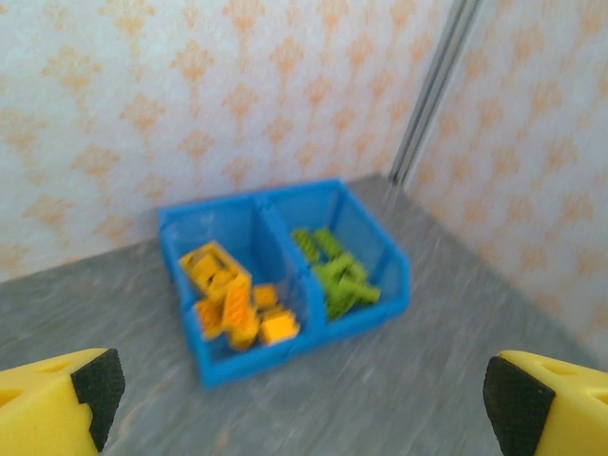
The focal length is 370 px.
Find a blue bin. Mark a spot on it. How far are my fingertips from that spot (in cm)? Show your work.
Where the fingertips would meet: at (304, 367), depth: about 9.4 cm
Blue bin: at (252, 225), depth: about 60.3 cm
Ahead = object depth - fingertip depth = 60.3 - 9.4 = 50.9 cm
Right of the fingertips: about -7.7 cm
Down from the fingertips: about -4.0 cm
Straight-line distance = sqrt(ahead^2 + right^2 + down^2) = sqrt(50.9^2 + (-7.7)^2 + (-4.0)^2) = 51.6 cm
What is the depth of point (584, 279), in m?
0.627
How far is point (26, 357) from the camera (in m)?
0.462
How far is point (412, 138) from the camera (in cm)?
83.0
